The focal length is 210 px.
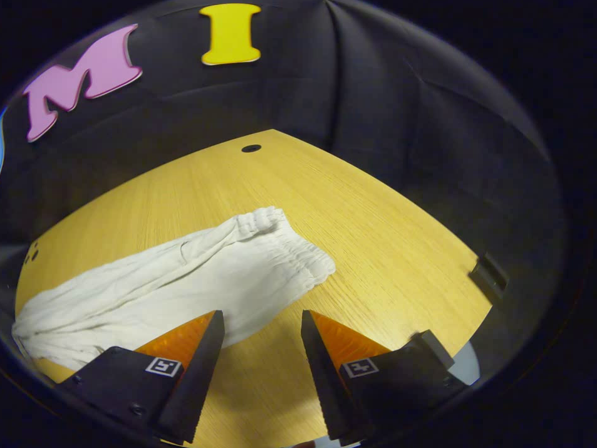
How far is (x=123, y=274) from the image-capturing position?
0.640 feet

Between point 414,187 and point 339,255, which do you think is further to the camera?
point 414,187

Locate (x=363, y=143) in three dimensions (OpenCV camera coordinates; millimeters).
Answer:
(243, -322, 638)

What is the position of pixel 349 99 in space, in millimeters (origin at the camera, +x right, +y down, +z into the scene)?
(196, -472, 541)

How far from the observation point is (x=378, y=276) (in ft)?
0.71

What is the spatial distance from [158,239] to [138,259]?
0.05 m

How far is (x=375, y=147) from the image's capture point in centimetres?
62.9

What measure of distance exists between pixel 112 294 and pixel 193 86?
0.57 meters

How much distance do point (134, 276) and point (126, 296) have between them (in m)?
0.04

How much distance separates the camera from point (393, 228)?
0.898 feet

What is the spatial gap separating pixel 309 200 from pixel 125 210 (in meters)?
0.41

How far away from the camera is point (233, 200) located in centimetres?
33.2

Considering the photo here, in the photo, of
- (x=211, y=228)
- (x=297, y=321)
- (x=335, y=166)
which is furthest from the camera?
(x=335, y=166)

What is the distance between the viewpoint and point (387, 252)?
24.2cm

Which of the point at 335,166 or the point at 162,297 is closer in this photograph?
the point at 162,297

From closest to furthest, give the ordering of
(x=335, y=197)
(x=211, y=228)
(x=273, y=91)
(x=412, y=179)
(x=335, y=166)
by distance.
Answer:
(x=211, y=228)
(x=335, y=197)
(x=335, y=166)
(x=273, y=91)
(x=412, y=179)

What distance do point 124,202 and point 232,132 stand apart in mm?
411

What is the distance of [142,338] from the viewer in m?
0.14

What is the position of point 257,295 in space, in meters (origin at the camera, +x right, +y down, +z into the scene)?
(-0.041, 0.087, 0.198)

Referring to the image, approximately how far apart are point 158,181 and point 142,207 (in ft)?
0.39

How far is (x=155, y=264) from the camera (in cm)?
21.3

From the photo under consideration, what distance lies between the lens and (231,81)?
41.7 centimetres

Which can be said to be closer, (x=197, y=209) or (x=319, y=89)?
(x=197, y=209)
